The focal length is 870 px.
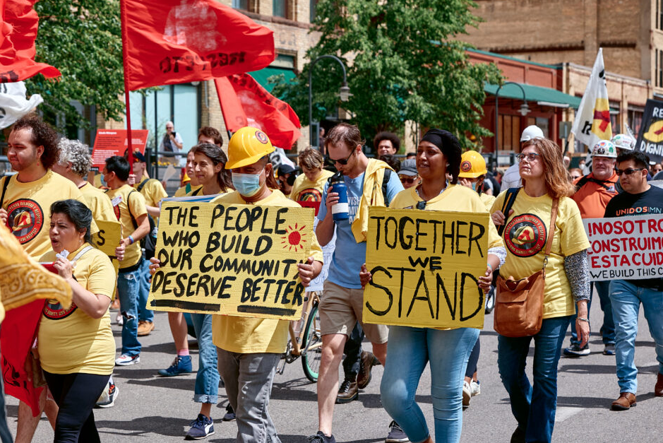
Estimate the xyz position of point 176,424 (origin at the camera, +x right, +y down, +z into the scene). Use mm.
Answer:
(-1182, 1554, 6606)

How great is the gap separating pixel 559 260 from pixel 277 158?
7.58 metres

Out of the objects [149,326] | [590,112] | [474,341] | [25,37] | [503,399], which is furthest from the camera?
[590,112]

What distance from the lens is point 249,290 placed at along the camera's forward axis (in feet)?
15.8

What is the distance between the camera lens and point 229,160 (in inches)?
195

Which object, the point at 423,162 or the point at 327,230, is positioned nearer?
the point at 423,162

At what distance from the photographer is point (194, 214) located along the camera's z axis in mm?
5005

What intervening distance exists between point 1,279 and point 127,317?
6.08 metres

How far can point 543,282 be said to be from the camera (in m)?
5.36

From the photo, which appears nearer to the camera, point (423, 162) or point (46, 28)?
point (423, 162)

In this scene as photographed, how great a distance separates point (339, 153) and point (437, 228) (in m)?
1.35

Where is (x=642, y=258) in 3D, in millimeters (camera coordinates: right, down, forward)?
(2640, 312, 7352)

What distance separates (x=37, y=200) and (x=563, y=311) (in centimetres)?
334

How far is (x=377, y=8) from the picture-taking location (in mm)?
27143

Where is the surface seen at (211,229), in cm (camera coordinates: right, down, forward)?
(-69, 5, 496)

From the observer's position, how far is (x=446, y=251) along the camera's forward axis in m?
4.76

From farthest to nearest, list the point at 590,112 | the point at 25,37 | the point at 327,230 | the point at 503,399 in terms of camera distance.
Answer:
the point at 590,112 > the point at 25,37 > the point at 503,399 > the point at 327,230

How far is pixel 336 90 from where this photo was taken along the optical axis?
27.7m

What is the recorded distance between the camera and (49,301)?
4634 mm

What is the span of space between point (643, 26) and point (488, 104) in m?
20.0

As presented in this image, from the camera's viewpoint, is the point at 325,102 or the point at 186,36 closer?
the point at 186,36

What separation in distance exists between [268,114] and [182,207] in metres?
5.71

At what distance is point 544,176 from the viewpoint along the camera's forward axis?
5.52m
